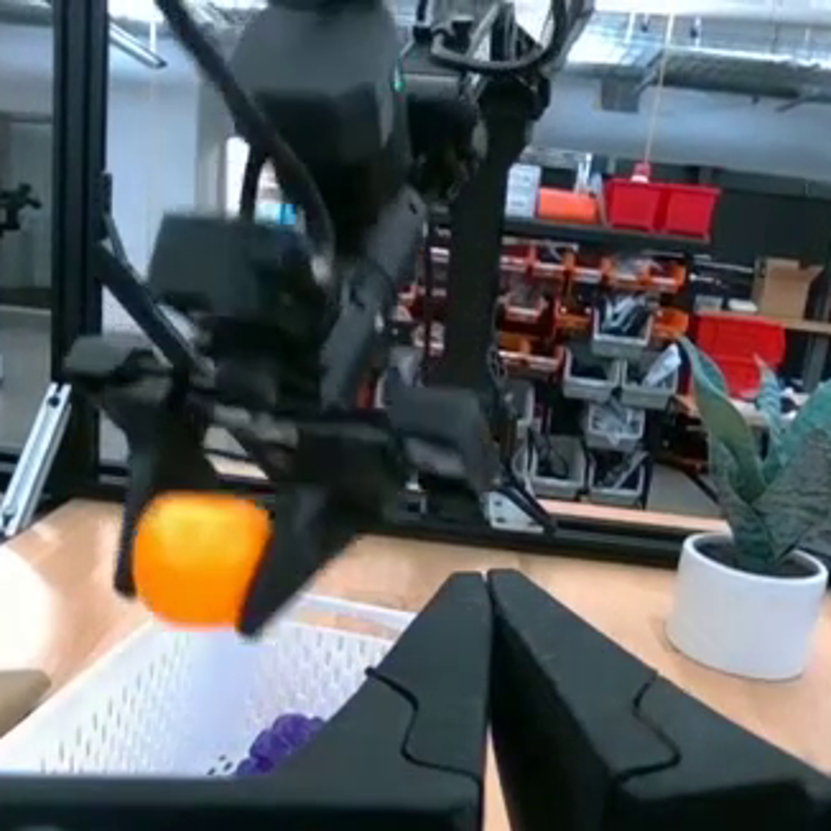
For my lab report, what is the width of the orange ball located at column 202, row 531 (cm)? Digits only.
4.4
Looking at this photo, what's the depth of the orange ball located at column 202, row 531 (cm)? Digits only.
29.0
